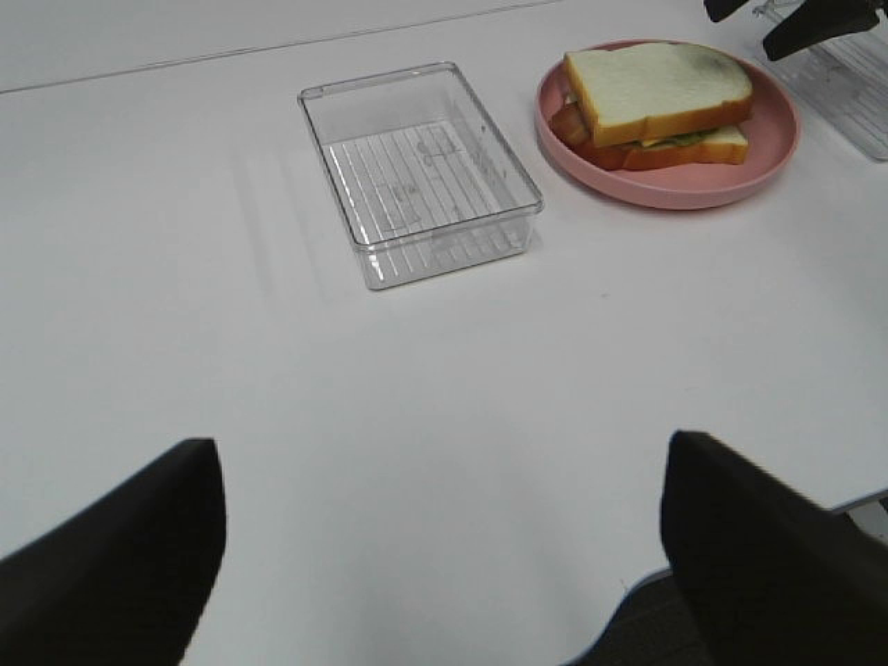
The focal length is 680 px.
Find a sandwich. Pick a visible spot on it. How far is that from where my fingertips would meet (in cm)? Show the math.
Where the fingertips would meet: pixel (441, 482), depth ≈ 12.1 cm
Sandwich: pixel (655, 104), depth ≈ 52.8 cm
Ahead = object depth - fingertip depth = 52.8 - 12.1 = 40.7 cm
Right of the fingertips ≈ 16.4 cm
Down from the fingertips ≈ -18.3 cm
Distance = sqrt(ahead^2 + right^2 + down^2) = sqrt(40.7^2 + 16.4^2 + (-18.3)^2) = 47.5 cm
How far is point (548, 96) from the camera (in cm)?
59.4
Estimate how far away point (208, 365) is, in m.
0.433
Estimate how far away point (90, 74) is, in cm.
64.6
